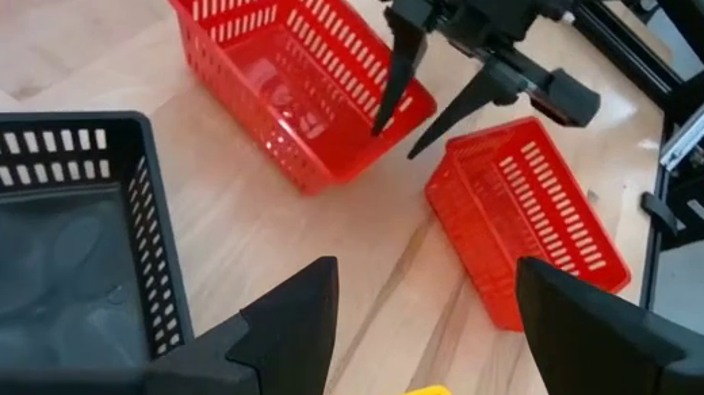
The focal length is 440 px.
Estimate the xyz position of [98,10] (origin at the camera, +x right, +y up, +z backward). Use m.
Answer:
(-0.164, 0.122, -0.299)

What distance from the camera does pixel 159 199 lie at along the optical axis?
21.3 centimetres

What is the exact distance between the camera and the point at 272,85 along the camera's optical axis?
0.33 m

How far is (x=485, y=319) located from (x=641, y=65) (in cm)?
47.2

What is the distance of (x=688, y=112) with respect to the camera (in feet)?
1.84

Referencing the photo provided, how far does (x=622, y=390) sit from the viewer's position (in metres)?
0.06

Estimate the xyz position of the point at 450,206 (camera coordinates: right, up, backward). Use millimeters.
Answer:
(72, -7, -317)

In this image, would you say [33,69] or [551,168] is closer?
[33,69]

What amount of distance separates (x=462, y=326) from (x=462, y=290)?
0.03 m

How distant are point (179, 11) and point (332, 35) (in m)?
0.11

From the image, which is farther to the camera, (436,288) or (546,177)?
(546,177)

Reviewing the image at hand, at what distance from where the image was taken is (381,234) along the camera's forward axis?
31.3cm

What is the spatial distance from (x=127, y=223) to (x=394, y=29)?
18.9 centimetres

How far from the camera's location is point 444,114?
0.908 feet

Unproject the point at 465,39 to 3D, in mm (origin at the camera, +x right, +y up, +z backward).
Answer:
(68, 95, -260)

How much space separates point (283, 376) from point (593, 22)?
646mm

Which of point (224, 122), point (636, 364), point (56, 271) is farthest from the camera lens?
point (224, 122)

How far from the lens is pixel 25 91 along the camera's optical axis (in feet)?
0.85

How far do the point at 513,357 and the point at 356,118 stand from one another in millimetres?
216

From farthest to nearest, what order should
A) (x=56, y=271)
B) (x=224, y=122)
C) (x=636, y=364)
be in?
1. (x=224, y=122)
2. (x=56, y=271)
3. (x=636, y=364)

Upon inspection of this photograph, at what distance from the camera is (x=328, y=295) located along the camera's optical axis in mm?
92

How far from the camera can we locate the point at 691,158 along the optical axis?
24.16 inches

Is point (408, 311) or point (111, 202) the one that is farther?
point (408, 311)
